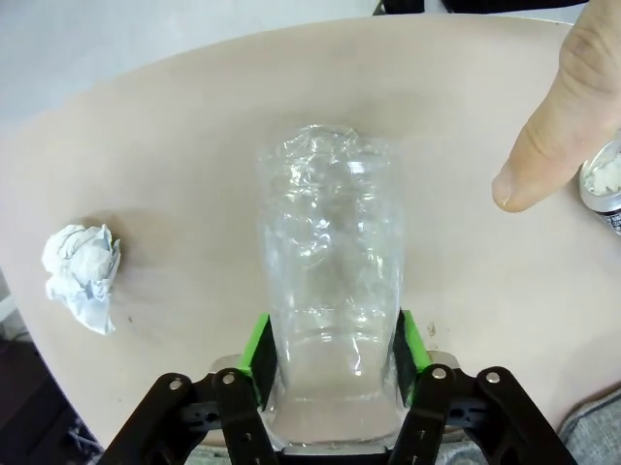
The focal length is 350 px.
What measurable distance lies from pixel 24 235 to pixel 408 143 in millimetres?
257

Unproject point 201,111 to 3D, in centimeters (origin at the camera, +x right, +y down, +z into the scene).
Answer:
(-5.5, -6.1, 15.9)

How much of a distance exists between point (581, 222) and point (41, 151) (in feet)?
1.090

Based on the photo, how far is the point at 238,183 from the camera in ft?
0.560

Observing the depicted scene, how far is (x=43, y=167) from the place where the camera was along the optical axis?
0.566ft

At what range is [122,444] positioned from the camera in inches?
2.80

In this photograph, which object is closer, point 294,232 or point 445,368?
point 445,368

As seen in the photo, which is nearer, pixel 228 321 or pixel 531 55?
pixel 531 55

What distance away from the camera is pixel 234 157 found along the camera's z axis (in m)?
0.166

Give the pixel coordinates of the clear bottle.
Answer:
(330, 242)

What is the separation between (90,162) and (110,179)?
0.057ft

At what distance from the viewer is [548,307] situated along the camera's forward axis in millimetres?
186

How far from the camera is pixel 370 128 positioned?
15.8 centimetres

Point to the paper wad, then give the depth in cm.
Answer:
(82, 274), 15.2 cm

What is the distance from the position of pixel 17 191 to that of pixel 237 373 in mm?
210

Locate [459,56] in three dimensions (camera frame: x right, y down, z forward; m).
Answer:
(0.068, -0.086, 0.141)

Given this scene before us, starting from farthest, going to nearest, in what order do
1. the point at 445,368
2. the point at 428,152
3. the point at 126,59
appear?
the point at 126,59 → the point at 428,152 → the point at 445,368

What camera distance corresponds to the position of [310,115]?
15.7 centimetres

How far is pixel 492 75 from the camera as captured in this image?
14.3 centimetres
